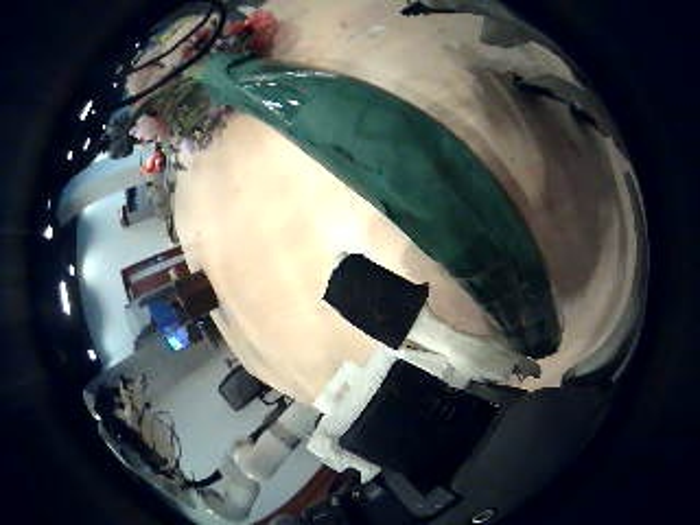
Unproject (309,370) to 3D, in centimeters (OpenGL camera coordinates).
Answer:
(-5.0, -15.7, -20.3)

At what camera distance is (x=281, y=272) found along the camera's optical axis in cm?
15.3

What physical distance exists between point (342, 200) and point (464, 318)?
101 millimetres

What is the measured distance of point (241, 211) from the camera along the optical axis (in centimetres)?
15.8

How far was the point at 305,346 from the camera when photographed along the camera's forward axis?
7.09 inches

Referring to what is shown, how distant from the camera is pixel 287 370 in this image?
0.25m

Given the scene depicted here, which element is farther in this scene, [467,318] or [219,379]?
[219,379]

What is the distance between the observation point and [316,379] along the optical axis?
205mm

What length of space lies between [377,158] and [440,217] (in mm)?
24

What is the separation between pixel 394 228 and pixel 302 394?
0.37m

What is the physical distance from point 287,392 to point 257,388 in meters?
1.92

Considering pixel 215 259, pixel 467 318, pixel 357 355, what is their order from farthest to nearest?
pixel 215 259
pixel 357 355
pixel 467 318

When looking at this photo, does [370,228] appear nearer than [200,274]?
Yes

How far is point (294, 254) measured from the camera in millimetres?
134

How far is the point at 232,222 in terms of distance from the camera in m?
0.18

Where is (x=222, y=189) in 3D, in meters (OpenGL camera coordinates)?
(-0.158, 0.089, -0.172)

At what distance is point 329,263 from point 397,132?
9.2 cm

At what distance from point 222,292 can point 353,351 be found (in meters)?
0.32

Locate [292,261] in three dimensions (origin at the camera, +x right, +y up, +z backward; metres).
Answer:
(-0.045, -0.002, -0.138)

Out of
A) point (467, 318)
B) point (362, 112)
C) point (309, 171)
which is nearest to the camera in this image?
point (362, 112)

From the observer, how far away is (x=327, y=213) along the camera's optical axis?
4.12 inches

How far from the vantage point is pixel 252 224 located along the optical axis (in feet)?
0.50

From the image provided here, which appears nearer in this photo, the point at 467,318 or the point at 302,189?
the point at 467,318
